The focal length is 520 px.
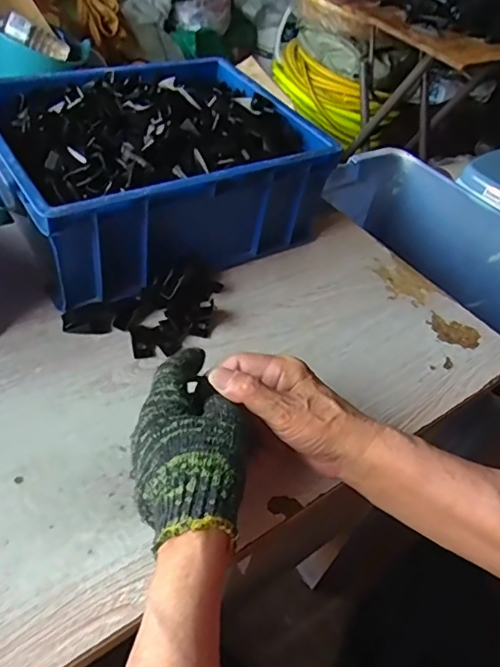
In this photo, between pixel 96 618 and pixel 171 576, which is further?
pixel 96 618

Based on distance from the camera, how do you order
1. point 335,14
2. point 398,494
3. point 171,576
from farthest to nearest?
1. point 335,14
2. point 398,494
3. point 171,576

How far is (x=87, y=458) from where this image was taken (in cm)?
42.0

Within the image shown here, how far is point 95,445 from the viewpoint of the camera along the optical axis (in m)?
0.428

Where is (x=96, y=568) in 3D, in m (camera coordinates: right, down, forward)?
(-0.110, 0.168, 0.361)

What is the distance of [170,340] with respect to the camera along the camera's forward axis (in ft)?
1.684

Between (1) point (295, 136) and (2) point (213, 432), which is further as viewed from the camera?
(1) point (295, 136)

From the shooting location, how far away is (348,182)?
97.2 cm

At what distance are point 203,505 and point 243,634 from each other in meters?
0.818

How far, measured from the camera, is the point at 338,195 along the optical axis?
0.986m

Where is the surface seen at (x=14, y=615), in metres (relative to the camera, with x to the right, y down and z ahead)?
(-0.156, 0.187, 0.332)

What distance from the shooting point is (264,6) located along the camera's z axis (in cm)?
253.5

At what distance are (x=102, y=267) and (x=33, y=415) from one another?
0.155 m

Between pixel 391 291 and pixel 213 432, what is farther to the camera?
pixel 391 291

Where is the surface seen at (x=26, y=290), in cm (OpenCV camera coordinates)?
(-23.2, -4.4, 53.3)

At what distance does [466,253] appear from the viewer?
0.992 metres

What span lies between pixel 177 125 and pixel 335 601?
98.1 centimetres

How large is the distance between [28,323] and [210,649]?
349 millimetres

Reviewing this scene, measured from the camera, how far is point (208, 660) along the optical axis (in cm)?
29.0

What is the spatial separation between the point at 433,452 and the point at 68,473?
28.1 cm

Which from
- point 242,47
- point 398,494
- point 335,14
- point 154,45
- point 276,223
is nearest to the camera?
point 398,494

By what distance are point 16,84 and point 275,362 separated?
17.39 inches

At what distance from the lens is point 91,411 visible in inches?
17.76
